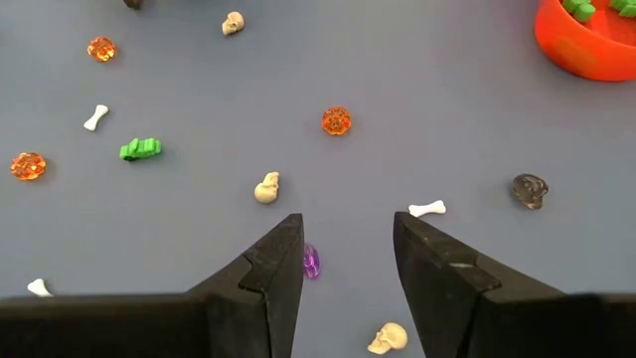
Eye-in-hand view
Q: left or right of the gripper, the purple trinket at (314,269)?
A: left
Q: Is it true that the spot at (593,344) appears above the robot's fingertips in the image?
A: no
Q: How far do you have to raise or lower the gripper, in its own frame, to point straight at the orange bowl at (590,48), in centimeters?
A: 6.2 cm up
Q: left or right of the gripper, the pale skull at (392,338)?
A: right
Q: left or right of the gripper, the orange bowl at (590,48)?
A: right
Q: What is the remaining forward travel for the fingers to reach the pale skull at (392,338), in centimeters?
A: 5.1 cm
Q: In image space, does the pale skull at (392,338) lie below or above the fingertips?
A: below
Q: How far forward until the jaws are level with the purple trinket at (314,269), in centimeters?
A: 8.8 cm
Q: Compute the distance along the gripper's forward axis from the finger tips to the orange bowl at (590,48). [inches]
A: 5.9 in
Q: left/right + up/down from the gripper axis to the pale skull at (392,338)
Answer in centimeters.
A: 3.5 cm right, 10.3 cm down
